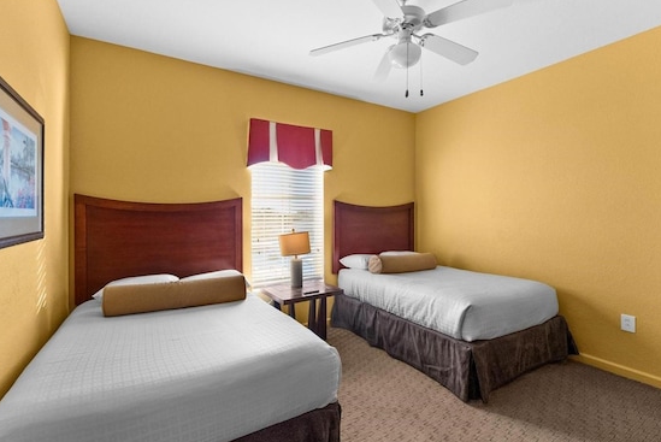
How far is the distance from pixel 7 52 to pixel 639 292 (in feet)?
12.8

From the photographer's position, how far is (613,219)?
255cm

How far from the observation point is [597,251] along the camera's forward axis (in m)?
2.65

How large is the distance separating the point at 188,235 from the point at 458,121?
10.1 ft

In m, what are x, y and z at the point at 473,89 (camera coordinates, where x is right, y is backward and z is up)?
(1.51, -3.47, 1.39)

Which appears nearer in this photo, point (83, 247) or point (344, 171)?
point (83, 247)

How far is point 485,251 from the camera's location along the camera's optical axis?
3.47 meters

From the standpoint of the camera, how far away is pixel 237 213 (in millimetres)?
3019

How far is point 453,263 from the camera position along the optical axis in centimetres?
382

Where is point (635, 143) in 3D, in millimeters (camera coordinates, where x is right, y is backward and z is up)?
(2238, -2437, 569)

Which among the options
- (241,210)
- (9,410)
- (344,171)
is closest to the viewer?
(9,410)

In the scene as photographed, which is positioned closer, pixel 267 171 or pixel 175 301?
pixel 175 301

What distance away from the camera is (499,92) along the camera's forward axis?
3300mm

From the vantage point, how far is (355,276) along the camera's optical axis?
10.8 feet

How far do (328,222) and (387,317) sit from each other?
1.22m

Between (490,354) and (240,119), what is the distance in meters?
2.78

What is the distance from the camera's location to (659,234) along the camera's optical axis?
2336mm

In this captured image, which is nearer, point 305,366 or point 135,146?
point 305,366

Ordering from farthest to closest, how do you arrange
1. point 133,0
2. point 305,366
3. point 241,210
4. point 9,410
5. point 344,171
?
1. point 344,171
2. point 241,210
3. point 133,0
4. point 305,366
5. point 9,410

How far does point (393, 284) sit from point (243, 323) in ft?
4.84

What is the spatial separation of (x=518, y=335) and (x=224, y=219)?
2509mm

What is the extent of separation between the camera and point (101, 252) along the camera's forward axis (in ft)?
8.09

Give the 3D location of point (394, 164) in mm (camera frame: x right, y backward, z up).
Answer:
(790, -4086, 705)
